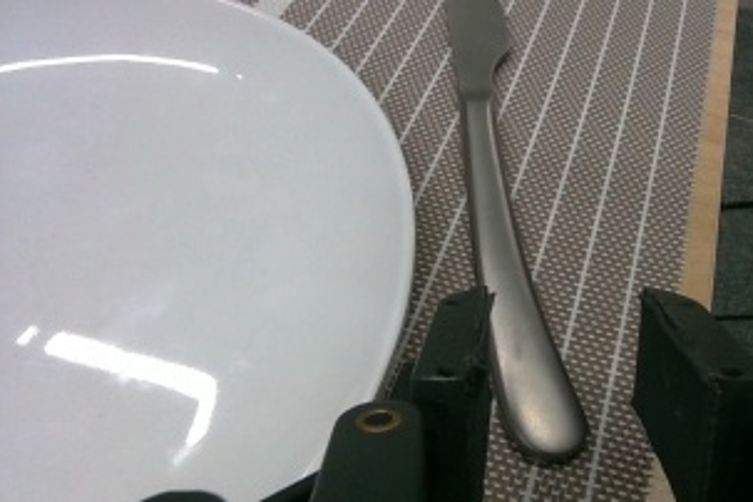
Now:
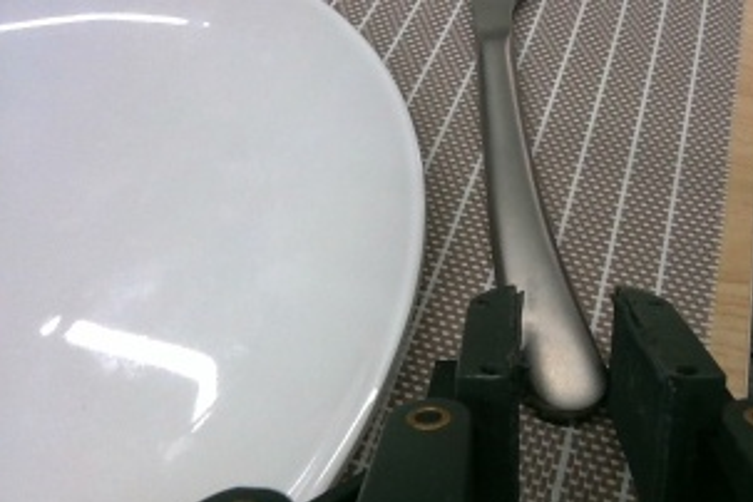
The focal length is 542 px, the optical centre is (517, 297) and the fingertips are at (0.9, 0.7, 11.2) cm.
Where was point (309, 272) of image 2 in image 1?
[307, 292]
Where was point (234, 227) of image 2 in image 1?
[238, 250]
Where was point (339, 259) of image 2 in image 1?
[335, 281]
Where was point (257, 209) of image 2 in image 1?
[259, 233]
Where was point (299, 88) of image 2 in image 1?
[300, 126]
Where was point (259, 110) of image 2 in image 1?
[263, 145]
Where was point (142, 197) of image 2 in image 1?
[154, 222]
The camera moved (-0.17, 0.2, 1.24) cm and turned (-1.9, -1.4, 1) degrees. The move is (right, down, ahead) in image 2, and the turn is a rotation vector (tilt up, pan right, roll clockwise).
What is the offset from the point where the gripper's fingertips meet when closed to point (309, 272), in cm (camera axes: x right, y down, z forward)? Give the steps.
Match in image 1: (307, 292)
Lens distortion: small
Corrected for the turn = (307, 292) rotated by (1.9, 1.4, -1) degrees = (322, 278)
Disparity in x = 322 - 309 = 13 px
Pixels from centre = 322 - 517 = -195 px
Depth = (focal length * move right - pixels from centre * move ahead) / disparity = (542 * (-0.17) - (-195) * 1.24) / 13 = (-92.14 - (-241.8)) / 13 = 149.66 / 13 = 11.5 cm
Right of the camera = (x - centre x) * depth / focal length = (309 - 517) * 11.5 / 542 = -4.4 cm
Down from the camera = (y - centre y) * depth / focal length = (272 - 297) * 11.5 / 542 = -0.5 cm
Offset = (right, down, depth) - fingertips = (-4.4, -0.5, 11.5) - (0.9, 0.7, 11.2) = (-5.3, -1.2, 0.3) cm
Between the fingers? no
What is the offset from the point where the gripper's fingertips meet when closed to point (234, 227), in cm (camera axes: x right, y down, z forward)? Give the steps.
Match in image 1: (238, 250)
Lens distortion: small
Corrected for the turn = (238, 250) rotated by (1.9, 1.4, -1) degrees = (253, 237)
Disparity in x = 253 - 234 = 19 px
Pixels from centre = 253 - 517 = -264 px
Depth = (focal length * move right - pixels from centre * move ahead) / disparity = (542 * (-0.17) - (-264) * 1.24) / 19 = (-92.14 - (-327.36)) / 19 = 235.22 / 19 = 12.4 cm
Right of the camera = (x - centre x) * depth / focal length = (234 - 517) * 12.4 / 542 = -6.5 cm
Down from the camera = (y - centre y) * depth / focal length = (227 - 297) * 12.4 / 542 = -1.6 cm
Offset = (right, down, depth) - fingertips = (-6.5, -1.6, 12.4) - (0.9, 0.7, 11.2) = (-7.4, -2.3, 1.2) cm
Between the fingers? no
